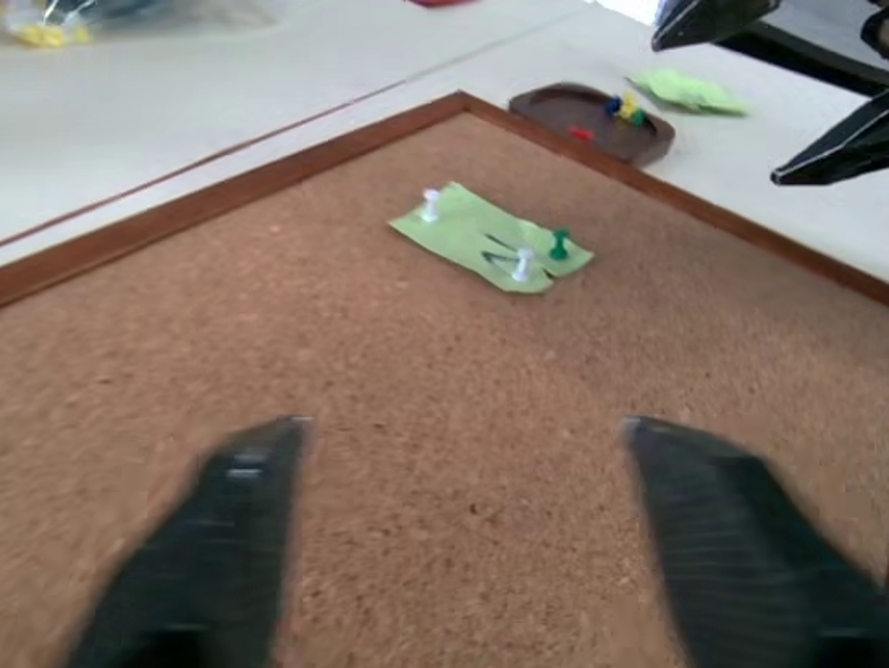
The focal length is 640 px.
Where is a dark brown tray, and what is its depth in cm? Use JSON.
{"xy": [535, 109], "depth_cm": 39.1}
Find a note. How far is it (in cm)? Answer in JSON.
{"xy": [490, 238], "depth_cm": 27.2}
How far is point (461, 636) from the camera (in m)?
0.153
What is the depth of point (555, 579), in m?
0.167
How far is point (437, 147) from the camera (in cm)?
33.5
